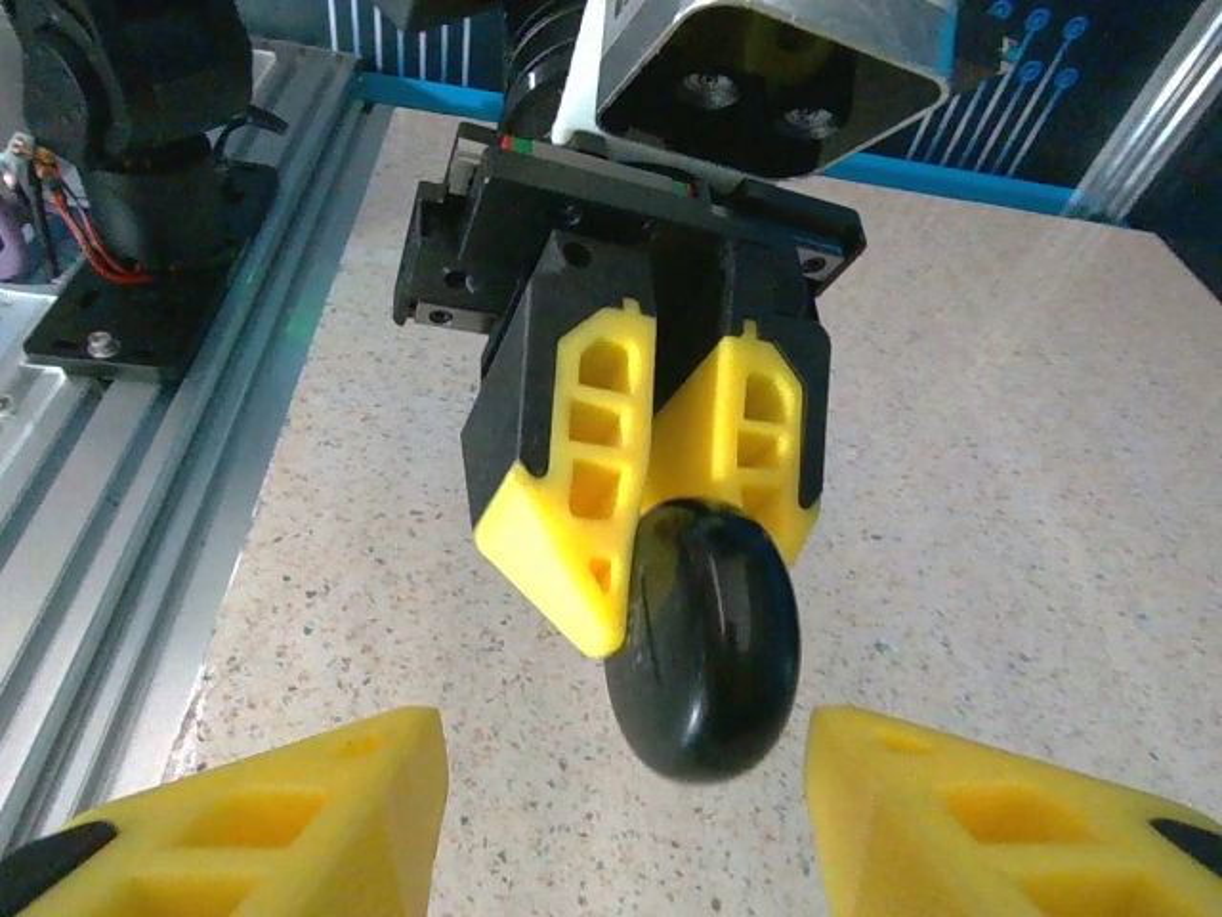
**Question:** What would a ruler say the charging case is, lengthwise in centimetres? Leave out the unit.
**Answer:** 4.5

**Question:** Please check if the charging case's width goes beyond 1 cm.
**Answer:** Yes.

